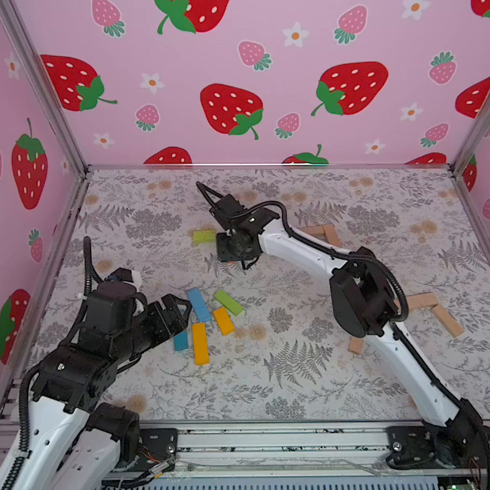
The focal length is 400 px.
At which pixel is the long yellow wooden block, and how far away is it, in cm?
(199, 331), 89.8 cm
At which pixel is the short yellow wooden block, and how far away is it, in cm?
(227, 327), 90.4 cm
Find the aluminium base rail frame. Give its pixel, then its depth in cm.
(255, 462), 73.9 cm
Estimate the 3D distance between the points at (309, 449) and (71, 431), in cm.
48.0
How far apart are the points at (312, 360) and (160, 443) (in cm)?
34.5
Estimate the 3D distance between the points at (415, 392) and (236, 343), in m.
0.382
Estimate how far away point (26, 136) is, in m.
0.982
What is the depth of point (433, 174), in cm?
121.7
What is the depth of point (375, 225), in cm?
109.9
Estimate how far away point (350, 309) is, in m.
0.620
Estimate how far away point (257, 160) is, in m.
1.253
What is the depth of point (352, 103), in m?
1.105
